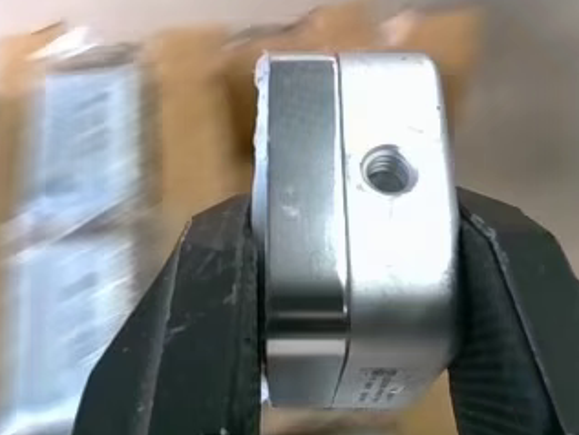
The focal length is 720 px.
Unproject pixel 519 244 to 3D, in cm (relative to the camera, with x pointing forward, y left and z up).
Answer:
(7.6, -2.4, -0.3)

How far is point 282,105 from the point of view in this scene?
0.088 meters

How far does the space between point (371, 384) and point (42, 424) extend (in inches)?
2.75

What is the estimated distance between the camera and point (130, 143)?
163 millimetres

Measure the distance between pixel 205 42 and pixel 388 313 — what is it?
0.131 m

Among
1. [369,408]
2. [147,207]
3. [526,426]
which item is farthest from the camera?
[147,207]

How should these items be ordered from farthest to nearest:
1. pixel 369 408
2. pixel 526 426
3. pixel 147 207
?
pixel 147 207 > pixel 369 408 > pixel 526 426

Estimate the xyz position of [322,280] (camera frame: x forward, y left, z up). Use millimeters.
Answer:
(78, -3, -7)

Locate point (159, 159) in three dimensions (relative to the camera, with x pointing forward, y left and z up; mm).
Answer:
(173, 31, 14)

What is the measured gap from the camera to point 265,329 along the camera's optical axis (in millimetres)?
79

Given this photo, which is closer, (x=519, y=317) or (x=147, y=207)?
(x=519, y=317)

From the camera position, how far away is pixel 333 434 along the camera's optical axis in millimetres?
132

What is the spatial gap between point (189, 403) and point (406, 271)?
2.9cm

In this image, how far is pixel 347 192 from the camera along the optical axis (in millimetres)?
82

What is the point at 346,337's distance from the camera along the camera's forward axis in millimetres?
79

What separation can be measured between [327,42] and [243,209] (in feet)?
0.383

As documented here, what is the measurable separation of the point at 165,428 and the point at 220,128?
0.409 feet

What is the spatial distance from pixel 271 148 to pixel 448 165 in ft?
0.069

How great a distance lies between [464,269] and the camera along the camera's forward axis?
3.16 inches

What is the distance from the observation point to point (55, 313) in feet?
0.460

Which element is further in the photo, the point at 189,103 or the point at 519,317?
the point at 189,103

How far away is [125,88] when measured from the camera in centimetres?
17.1
